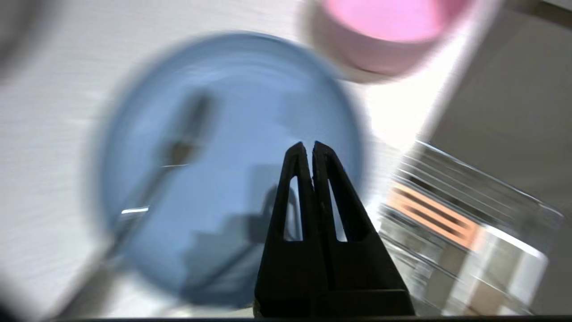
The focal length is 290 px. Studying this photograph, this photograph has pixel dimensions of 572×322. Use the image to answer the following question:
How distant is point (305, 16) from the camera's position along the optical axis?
26.4cm

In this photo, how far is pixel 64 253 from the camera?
230 mm

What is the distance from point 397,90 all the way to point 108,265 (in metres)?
0.27

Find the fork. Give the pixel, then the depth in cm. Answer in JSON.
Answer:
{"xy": [175, 156], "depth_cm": 23.5}

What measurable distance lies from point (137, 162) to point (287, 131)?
12.3cm

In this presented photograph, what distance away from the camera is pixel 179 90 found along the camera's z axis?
9.63 inches

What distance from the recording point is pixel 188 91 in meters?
0.24

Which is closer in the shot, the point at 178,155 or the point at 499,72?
the point at 178,155

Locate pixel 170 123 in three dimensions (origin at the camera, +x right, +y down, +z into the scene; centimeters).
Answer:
(-9.5, -3.4, 24.0)

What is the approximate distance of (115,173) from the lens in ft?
0.74

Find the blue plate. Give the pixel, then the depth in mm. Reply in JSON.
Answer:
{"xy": [232, 133], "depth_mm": 237}

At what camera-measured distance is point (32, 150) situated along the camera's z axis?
25.8 centimetres

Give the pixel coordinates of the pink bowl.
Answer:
(389, 36)

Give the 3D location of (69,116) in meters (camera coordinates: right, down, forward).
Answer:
(-0.197, -0.043, 0.264)

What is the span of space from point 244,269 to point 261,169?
0.07m

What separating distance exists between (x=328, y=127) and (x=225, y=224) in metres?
0.11

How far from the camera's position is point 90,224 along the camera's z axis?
23.5cm

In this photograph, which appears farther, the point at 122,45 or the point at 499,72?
the point at 499,72

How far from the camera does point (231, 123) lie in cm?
23.9
